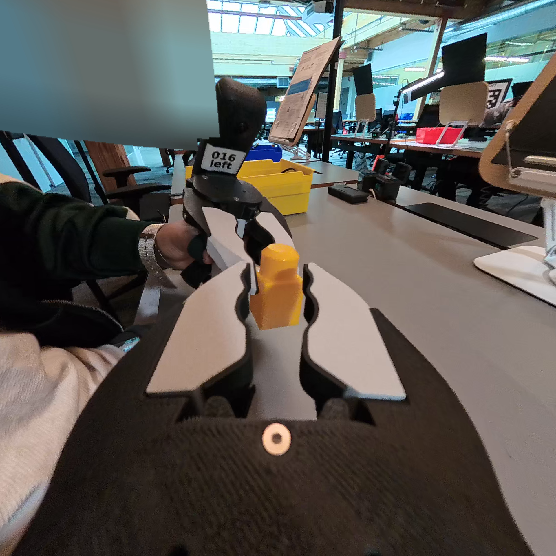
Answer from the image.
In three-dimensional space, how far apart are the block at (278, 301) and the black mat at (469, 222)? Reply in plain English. Around 57.8 cm.
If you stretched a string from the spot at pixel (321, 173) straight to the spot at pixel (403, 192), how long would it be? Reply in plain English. roughly 35.6 cm
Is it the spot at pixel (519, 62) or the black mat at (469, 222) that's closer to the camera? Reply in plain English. The black mat at (469, 222) is closer.
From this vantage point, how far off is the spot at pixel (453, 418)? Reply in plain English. 5.9 cm or so.
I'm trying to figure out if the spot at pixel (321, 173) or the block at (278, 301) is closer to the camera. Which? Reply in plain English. The block at (278, 301) is in front.
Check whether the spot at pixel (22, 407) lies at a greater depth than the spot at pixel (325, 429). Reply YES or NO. YES.
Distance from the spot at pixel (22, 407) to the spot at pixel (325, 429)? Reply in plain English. Just about 25.1 cm.
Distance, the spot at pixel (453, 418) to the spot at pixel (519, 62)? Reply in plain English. Around 819.0 cm.
